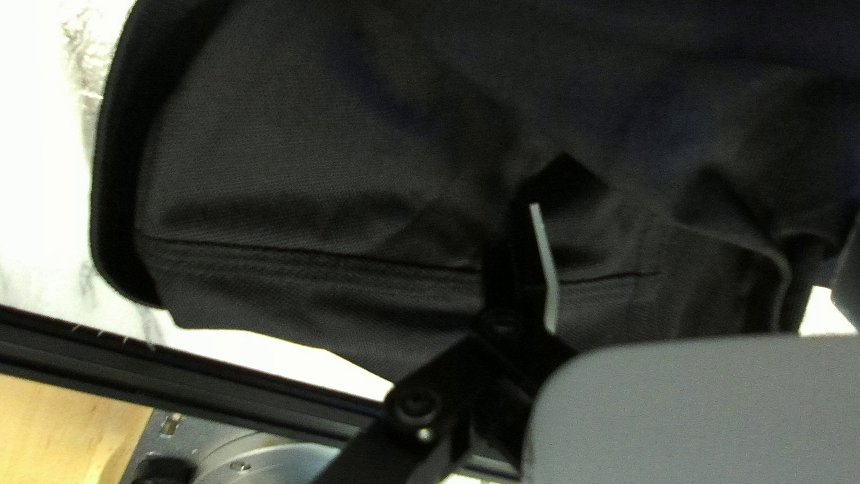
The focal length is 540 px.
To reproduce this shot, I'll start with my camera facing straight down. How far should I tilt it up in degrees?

about 40 deg

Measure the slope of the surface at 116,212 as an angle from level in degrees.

about 39 deg

